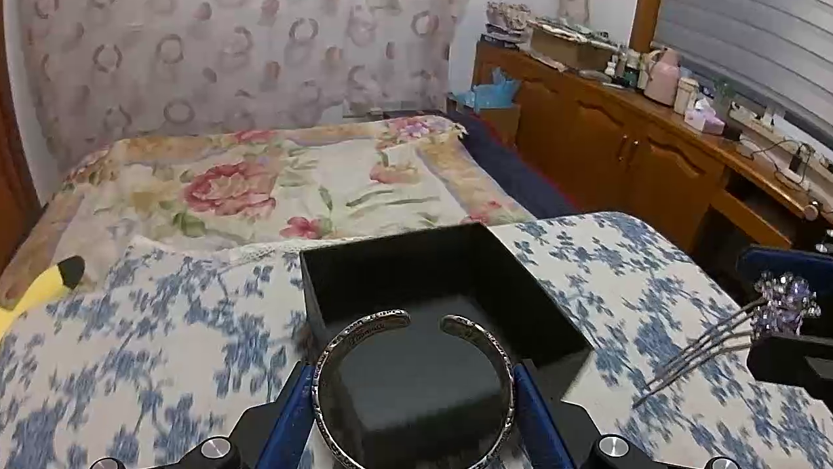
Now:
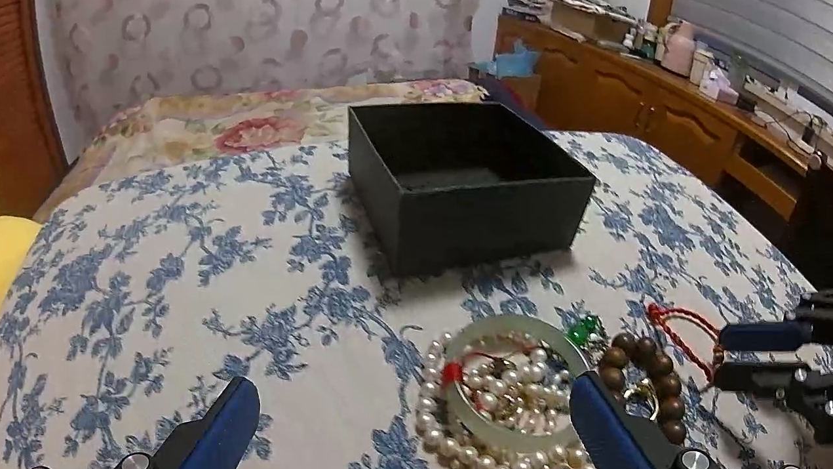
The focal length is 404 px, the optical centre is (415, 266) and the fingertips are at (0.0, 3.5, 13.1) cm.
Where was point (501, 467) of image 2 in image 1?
out of view
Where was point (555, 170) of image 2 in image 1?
[545, 325]
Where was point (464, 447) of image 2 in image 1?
out of view
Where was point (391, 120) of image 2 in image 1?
[350, 260]
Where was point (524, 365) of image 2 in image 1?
out of view
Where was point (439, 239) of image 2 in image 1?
[409, 440]
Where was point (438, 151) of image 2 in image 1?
[409, 285]
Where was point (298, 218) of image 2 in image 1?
[253, 387]
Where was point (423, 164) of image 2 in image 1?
[389, 295]
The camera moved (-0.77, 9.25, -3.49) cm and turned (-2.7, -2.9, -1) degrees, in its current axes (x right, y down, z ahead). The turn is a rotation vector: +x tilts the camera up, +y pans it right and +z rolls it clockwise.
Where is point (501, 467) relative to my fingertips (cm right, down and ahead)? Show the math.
Same point in image 1: out of view, so can't triangulate
Depth by eye ≈ 14.0 cm
Right of the camera ≈ 3.3 cm
Down from the camera ≈ 7.7 cm
Offset = (right, down, depth) - fingertips = (3.3, 7.7, 14.0) - (0.0, 3.5, 13.1) = (3.3, 4.2, 0.9) cm
Between the fingers? no
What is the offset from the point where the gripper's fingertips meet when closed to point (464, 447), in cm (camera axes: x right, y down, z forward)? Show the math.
Same point in image 1: out of view, so can't triangulate
Depth by eye ≈ 14.7 cm
Right of the camera ≈ 1.9 cm
Down from the camera ≈ 7.1 cm
Offset = (right, down, depth) - fingertips = (1.9, 7.1, 14.7) - (0.0, 3.5, 13.1) = (1.9, 3.6, 1.6) cm
Between the fingers? no
